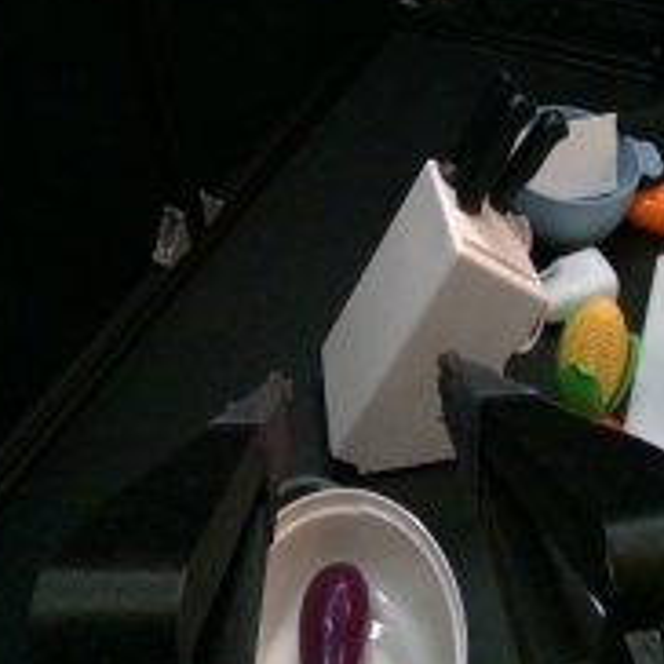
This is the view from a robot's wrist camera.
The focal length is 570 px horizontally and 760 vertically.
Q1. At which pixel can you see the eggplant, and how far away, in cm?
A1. (333,643), 29.0 centimeters

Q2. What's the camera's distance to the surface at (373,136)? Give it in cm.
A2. 61.1 centimeters

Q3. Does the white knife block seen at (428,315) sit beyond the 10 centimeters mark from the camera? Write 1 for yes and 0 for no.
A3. 1

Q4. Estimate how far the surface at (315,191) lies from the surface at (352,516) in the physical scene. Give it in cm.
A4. 31.0 centimeters

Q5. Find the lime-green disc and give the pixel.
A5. I can't spot any lime-green disc.

